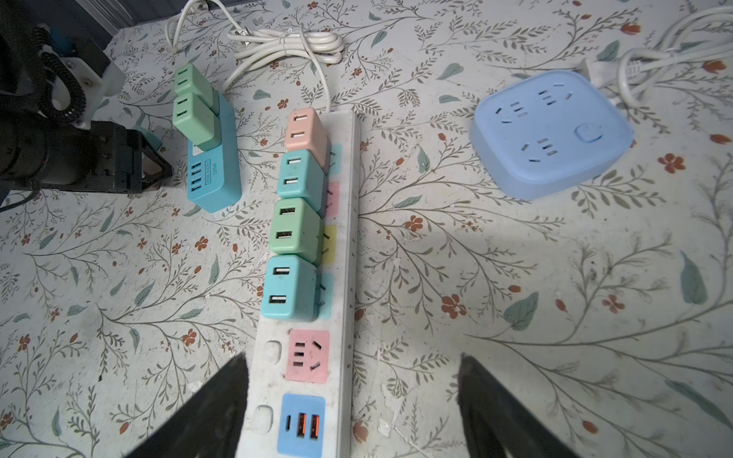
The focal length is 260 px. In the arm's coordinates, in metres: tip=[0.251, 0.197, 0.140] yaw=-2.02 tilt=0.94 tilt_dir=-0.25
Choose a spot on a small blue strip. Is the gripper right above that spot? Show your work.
Small blue strip: pixel (216, 178)
Where the gripper would land: (391, 360)
Offset right in the picture ~ -0.182 m
Offset up in the picture ~ 0.173 m
Picture right, in the arm's axes = (cos(yaw), sin(yaw)) = (cos(-2.02), sin(-2.02)) = (-0.434, -0.901)
Picture up, in the arm's axes = (-sin(yaw), cos(yaw)) = (0.901, -0.434)
Move = offset right * picture right + offset up * picture up = -0.182 * (-0.434, -0.901) + 0.173 * (0.901, -0.434) = (0.235, 0.089) m
New position = tip + move = (0.251, 0.197) + (0.235, 0.089) = (0.486, 0.286) m
Length of the move = sqrt(0.235**2 + 0.089**2) = 0.251 m
Lined up (within 0.02 m)? 0.251 >= 0.02, so no
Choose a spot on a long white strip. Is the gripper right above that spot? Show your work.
Long white strip: pixel (348, 237)
Where the gripper would land: (391, 360)
Offset right in the picture ~ -0.028 m
Offset up in the picture ~ 0.091 m
Picture right, in the arm's axes = (cos(yaw), sin(yaw)) = (cos(-2.02), sin(-2.02)) = (-0.434, -0.901)
Picture up, in the arm's axes = (-sin(yaw), cos(yaw)) = (0.901, -0.434)
Move = offset right * picture right + offset up * picture up = -0.028 * (-0.434, -0.901) + 0.091 * (0.901, -0.434) = (0.094, -0.014) m
New position = tip + move = (0.251, 0.197) + (0.094, -0.014) = (0.345, 0.183) m
Length of the move = sqrt(0.094**2 + (-0.014)**2) = 0.095 m
Lined up (within 0.02 m)? 0.095 >= 0.02, so no
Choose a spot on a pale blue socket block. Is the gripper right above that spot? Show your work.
Pale blue socket block: pixel (551, 131)
Where the gripper would land: (391, 360)
Offset right in the picture ~ 0.146 m
Offset up in the picture ~ 0.159 m
Picture right, in the arm's axes = (cos(yaw), sin(yaw)) = (cos(-2.02), sin(-2.02)) = (-0.434, -0.901)
Picture up, in the arm's axes = (-sin(yaw), cos(yaw)) = (0.901, -0.434)
Move = offset right * picture right + offset up * picture up = 0.146 * (-0.434, -0.901) + 0.159 * (0.901, -0.434) = (0.080, -0.201) m
New position = tip + move = (0.251, 0.197) + (0.080, -0.201) = (0.331, -0.004) m
Length of the move = sqrt(0.080**2 + (-0.201)**2) = 0.216 m
Lined up (within 0.02 m)? 0.216 >= 0.02, so no
